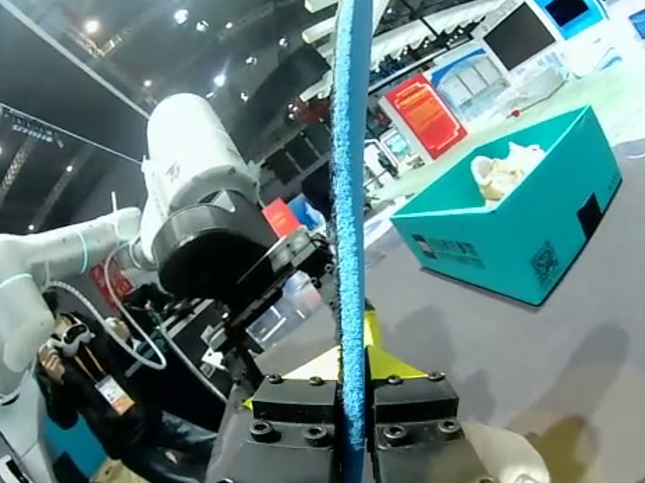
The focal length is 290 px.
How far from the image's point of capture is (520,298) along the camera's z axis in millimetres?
308

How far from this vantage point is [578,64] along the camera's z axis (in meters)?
3.356

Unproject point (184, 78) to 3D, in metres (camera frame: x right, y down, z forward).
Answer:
(-3.245, -3.661, 5.472)

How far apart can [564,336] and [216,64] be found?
7399 mm

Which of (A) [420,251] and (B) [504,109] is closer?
(A) [420,251]

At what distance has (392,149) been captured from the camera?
289.50 inches

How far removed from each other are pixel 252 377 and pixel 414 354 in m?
0.264

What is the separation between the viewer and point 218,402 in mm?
1866

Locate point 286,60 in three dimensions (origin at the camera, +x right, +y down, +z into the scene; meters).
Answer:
(-1.056, -4.682, 6.619)

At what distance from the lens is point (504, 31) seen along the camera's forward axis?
4091 millimetres

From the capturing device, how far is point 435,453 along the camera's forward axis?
0.055 meters

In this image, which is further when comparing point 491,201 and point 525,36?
point 525,36

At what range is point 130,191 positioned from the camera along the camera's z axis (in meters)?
6.168

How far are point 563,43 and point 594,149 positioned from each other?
6539mm

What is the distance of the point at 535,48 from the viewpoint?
149.21 inches

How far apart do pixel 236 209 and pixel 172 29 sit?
6522mm

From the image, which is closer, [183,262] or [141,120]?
[183,262]

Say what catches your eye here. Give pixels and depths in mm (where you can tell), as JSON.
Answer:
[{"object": "insole", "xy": [348, 171], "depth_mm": 74}, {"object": "shoe", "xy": [502, 471]}]
